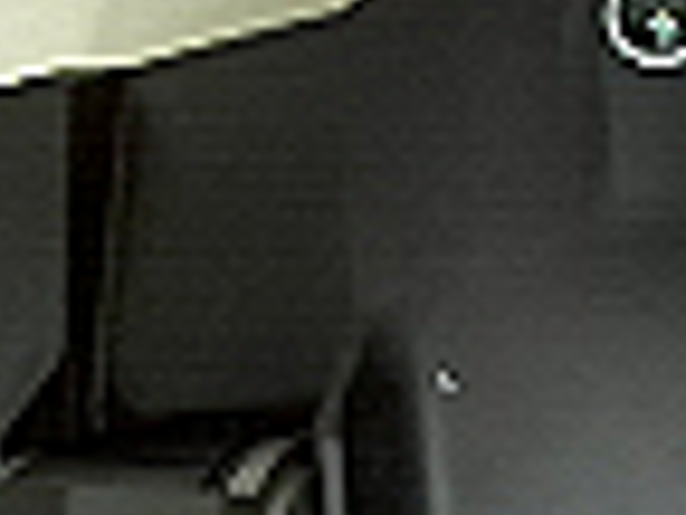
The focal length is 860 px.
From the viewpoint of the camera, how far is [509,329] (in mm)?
404

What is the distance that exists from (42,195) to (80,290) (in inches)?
2.60

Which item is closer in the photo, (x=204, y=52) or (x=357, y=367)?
(x=357, y=367)

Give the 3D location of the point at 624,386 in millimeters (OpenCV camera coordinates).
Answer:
(127, 58, 383)

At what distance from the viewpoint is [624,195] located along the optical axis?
15.38 inches

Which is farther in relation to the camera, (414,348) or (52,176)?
(52,176)

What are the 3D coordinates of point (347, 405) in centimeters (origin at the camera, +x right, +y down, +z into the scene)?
(0.3, 6.8, 40.1)

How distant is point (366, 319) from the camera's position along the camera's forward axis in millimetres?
430

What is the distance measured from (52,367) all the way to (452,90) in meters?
0.29

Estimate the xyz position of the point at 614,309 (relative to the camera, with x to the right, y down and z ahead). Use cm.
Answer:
(12.5, 2.4, 38.8)

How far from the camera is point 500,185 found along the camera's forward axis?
41.3 cm

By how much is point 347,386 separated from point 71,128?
0.27 meters

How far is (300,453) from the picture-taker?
1.283 feet

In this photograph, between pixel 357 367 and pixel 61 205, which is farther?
pixel 61 205

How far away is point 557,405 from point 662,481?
0.06 metres

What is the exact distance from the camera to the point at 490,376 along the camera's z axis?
0.40 metres

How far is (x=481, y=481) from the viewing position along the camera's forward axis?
1.310 feet

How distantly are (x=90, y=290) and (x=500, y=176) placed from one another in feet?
0.90

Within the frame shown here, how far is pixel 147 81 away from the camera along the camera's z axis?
1.922 feet

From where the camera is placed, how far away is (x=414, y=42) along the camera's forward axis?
440 mm

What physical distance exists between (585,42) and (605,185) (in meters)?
0.07
